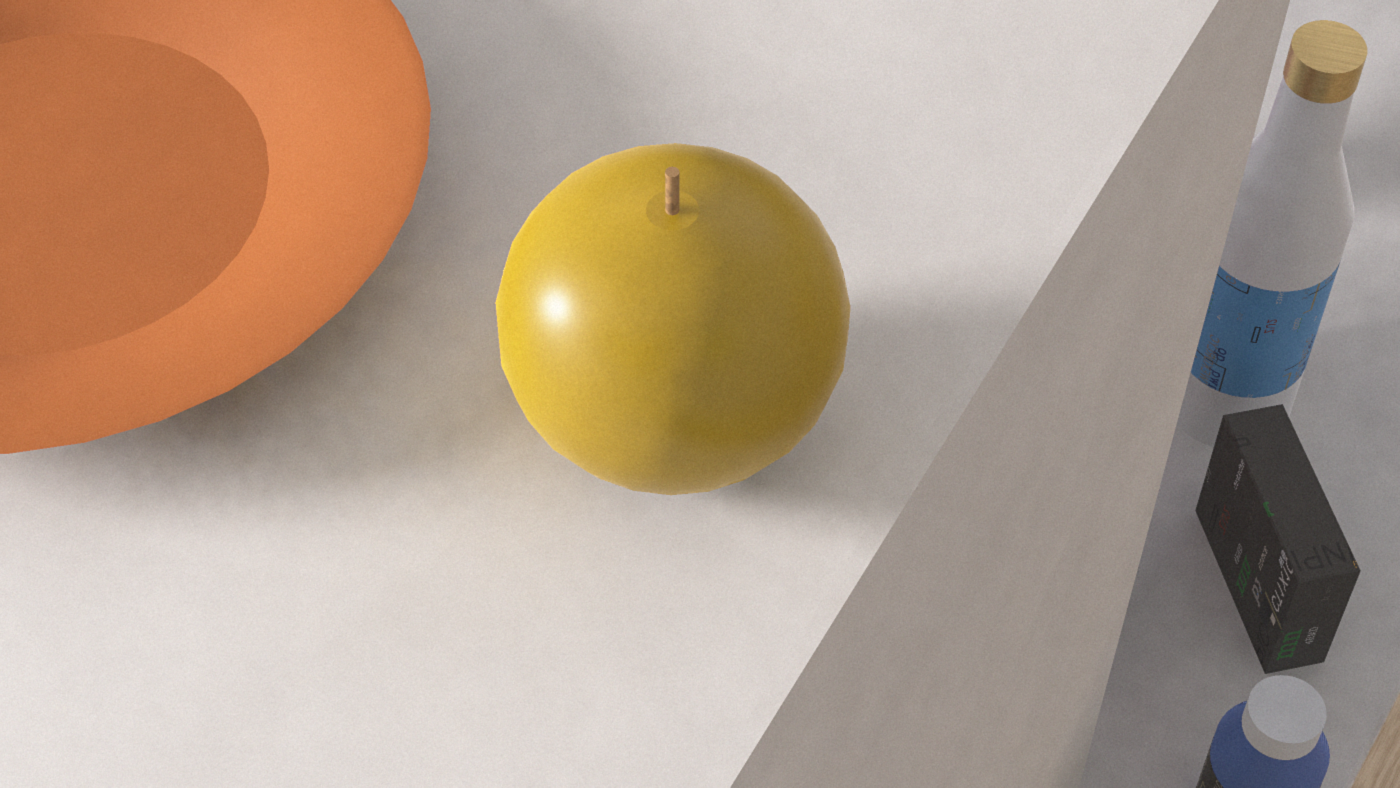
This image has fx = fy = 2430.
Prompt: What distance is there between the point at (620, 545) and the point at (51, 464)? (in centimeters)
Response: 11.4 cm

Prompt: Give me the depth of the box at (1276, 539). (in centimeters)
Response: 101.6 cm

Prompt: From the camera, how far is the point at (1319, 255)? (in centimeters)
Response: 102.6 cm

